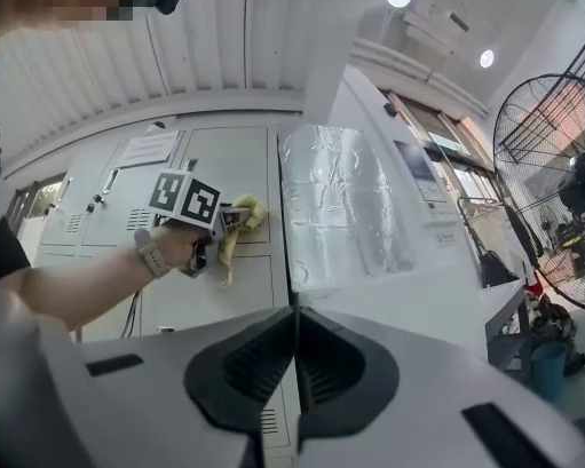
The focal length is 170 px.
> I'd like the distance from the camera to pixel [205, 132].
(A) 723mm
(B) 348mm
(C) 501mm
C
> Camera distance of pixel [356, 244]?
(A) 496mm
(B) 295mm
A
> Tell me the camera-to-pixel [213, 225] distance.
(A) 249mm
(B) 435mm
A
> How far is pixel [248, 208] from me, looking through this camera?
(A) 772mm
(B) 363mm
B
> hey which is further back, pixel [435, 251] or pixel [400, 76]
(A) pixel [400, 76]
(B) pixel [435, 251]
A
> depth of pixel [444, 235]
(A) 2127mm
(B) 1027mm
B
